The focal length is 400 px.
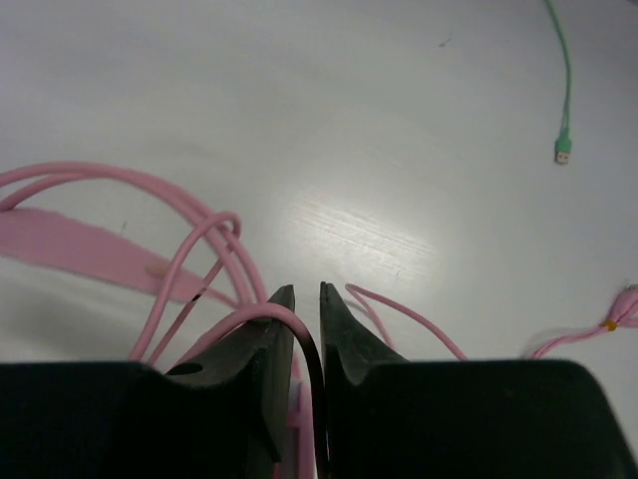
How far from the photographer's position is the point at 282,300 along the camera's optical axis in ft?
0.422

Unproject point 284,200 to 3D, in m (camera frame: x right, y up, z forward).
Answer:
(-0.034, 0.039, 0.368)

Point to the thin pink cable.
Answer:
(266, 310)

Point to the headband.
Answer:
[80, 249]

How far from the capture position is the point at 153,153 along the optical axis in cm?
35.1

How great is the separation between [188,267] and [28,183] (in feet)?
0.489

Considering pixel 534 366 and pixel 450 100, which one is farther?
pixel 450 100

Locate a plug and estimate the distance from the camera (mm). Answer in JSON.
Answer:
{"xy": [563, 150], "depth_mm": 439}

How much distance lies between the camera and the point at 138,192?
342 millimetres

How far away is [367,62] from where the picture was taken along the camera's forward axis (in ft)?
1.353

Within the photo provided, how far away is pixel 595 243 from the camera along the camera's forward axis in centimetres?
42.9

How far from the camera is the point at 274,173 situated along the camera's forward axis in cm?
37.0

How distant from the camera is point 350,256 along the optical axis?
370 millimetres

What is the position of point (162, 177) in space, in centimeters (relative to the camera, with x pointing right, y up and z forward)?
(-14.0, 5.8, 34.9)

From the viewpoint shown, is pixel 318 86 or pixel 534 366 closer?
pixel 534 366

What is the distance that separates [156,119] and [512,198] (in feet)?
1.201

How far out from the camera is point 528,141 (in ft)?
1.430

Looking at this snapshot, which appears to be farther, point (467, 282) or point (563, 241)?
point (563, 241)

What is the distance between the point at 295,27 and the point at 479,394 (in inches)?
17.31

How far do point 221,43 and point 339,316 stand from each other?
1.195ft
